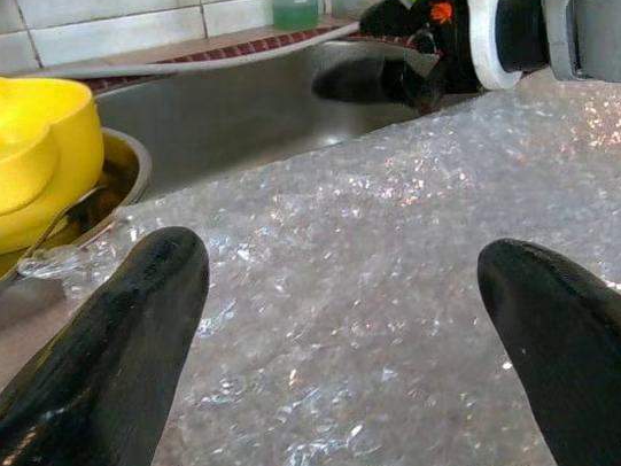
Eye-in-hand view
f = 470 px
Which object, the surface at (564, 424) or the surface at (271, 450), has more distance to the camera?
The surface at (271, 450).
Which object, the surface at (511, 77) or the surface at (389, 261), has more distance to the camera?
The surface at (511, 77).
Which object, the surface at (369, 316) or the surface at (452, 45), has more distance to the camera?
The surface at (452, 45).
